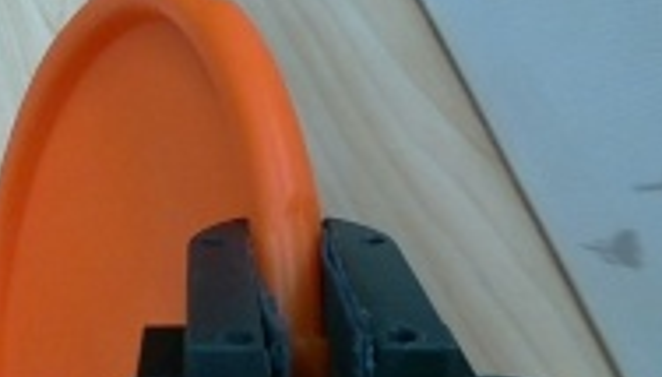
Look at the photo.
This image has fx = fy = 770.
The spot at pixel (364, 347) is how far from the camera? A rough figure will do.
8 centimeters
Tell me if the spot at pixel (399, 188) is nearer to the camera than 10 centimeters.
no
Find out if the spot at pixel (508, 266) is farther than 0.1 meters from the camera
yes
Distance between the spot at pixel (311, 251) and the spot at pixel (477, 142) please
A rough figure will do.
19 centimeters
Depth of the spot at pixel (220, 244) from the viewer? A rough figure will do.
11 centimeters
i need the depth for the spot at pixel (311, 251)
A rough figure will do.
11 centimeters
